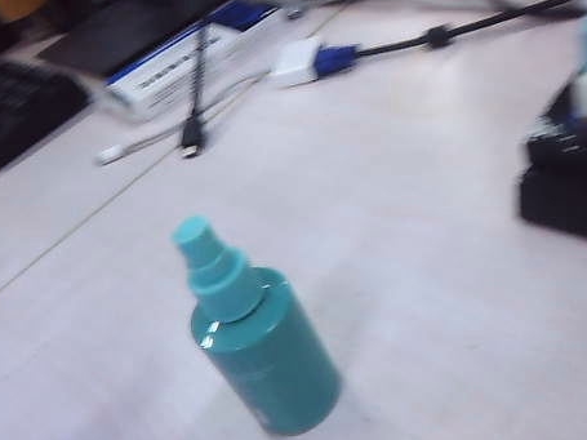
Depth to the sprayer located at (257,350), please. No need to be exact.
Its depth is about 24 centimetres.
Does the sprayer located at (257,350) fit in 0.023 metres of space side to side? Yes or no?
No
